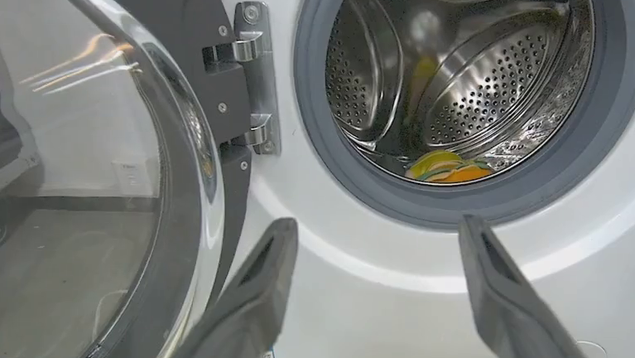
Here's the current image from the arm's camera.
1. Tell me the distance from the viewpoint to the spot at pixel (600, 246). Report lengths in centimeters. Return JSON.
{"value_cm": 41.6}
2. For this image, is the spot at pixel (166, 338) less than 60 cm away from the camera? Return JSON.
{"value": true}
3. What's the camera depth reading for the spot at pixel (300, 318)? Report lengths in centimeters. Return JSON.
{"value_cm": 50.9}
4. How far from the camera would you say the spot at pixel (113, 47) is? Report lengths in centimeters. Return JSON.
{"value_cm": 20.5}
5. depth from camera for the spot at pixel (95, 44)
Report lengths in centimeters. Return JSON.
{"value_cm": 20.5}
6. What's the camera depth reading for the spot at pixel (459, 149)? Report lengths in centimeters. Return JSON.
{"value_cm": 79.2}
7. How far into the scene is the spot at pixel (570, 149), counting from the camera? Report lengths in centimeters. Return JSON.
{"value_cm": 41.8}
8. Between the spot at pixel (600, 246) and the spot at pixel (113, 47), what's the distance? Report lengths in centimeters. Return JSON.
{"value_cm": 48.4}
